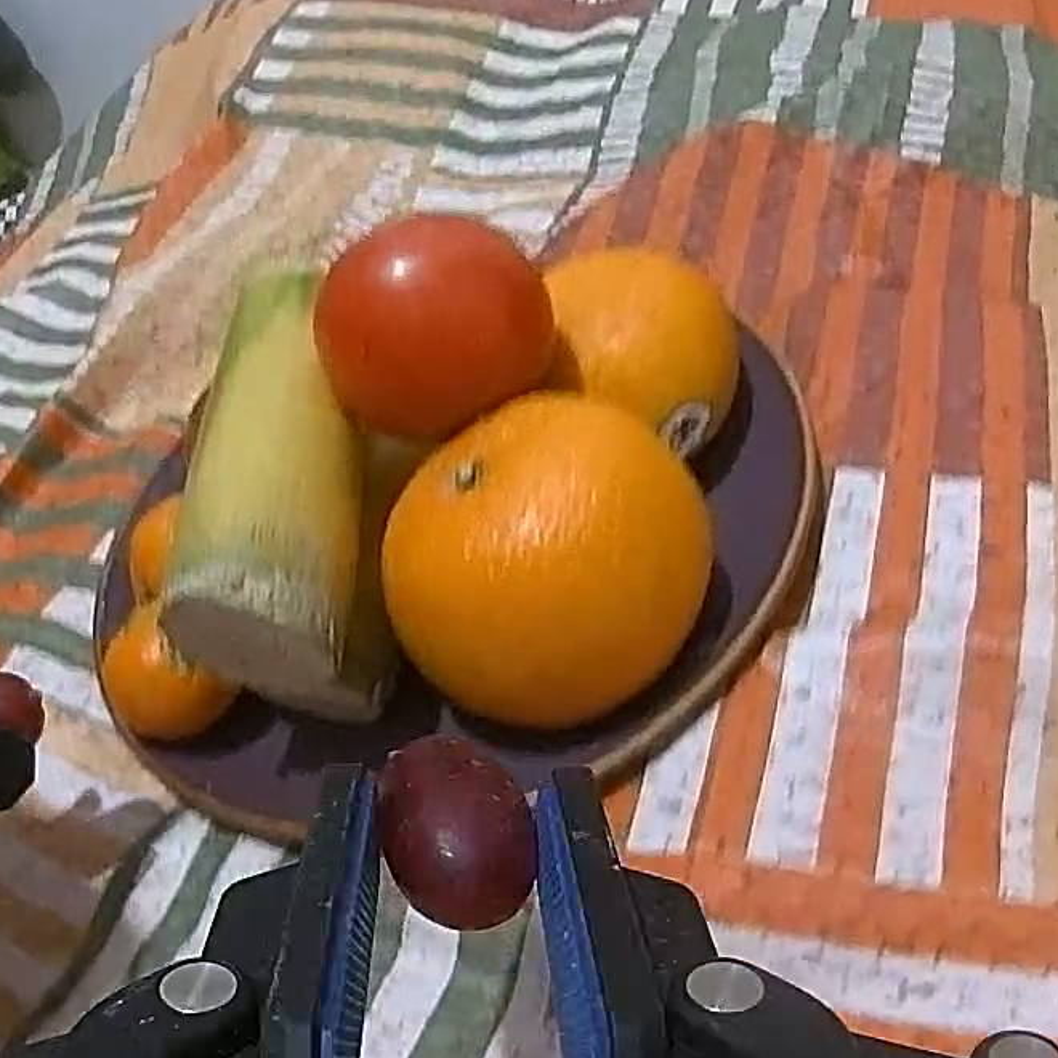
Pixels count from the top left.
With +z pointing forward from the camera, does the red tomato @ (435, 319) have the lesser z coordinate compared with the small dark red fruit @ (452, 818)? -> No.
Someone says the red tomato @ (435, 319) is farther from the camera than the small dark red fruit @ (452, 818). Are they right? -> Yes.
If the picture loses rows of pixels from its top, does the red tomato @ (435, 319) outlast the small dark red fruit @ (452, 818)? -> No.
